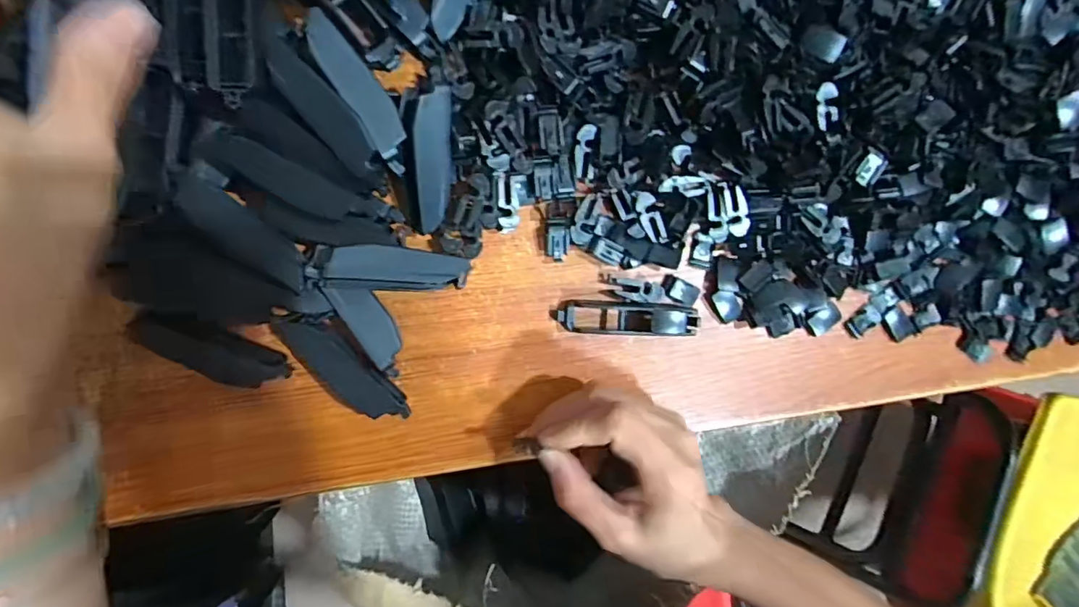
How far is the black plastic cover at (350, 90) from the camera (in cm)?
22.8
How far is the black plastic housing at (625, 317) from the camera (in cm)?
27.6
